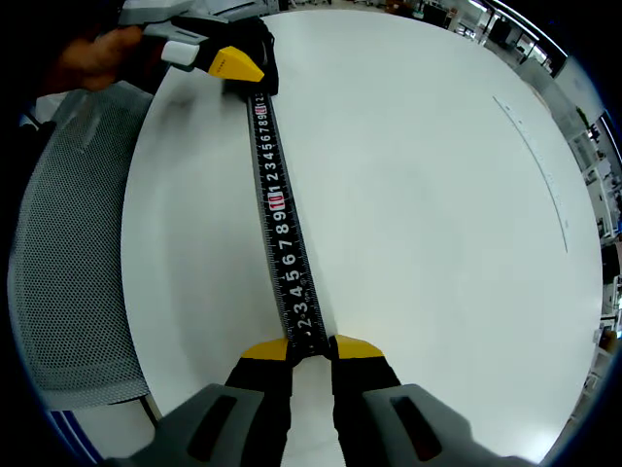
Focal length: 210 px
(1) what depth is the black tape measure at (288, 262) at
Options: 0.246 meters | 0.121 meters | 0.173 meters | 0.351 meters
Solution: 0.121 meters
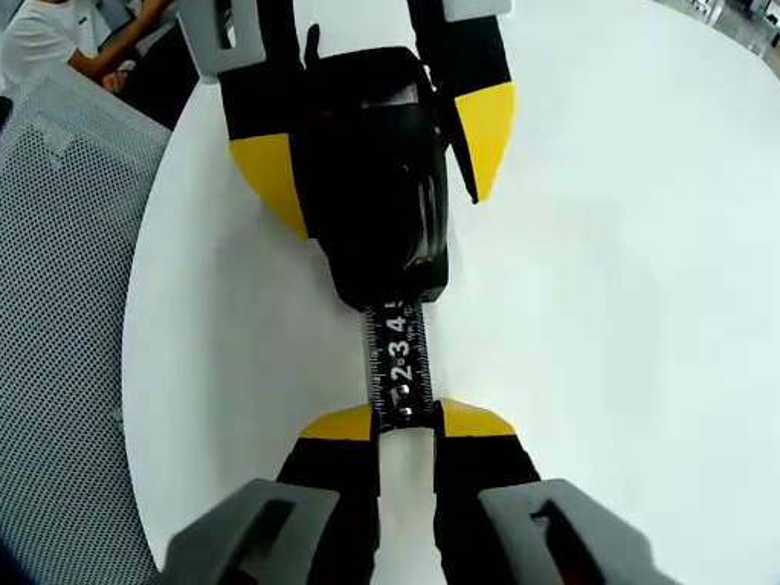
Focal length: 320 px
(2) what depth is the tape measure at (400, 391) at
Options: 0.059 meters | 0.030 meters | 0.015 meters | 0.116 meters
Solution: 0.116 meters
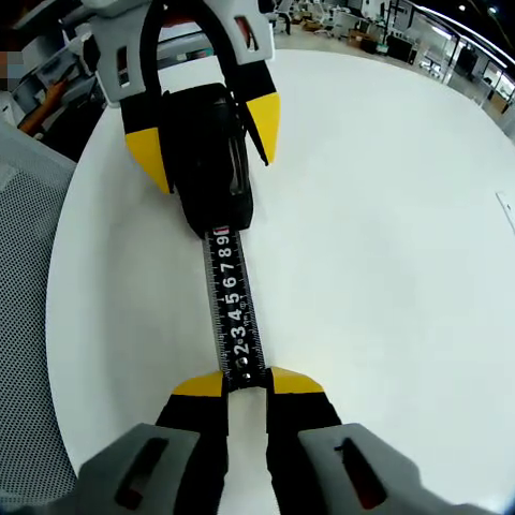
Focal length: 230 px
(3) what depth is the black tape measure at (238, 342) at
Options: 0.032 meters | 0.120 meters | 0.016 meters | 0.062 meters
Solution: 0.120 meters
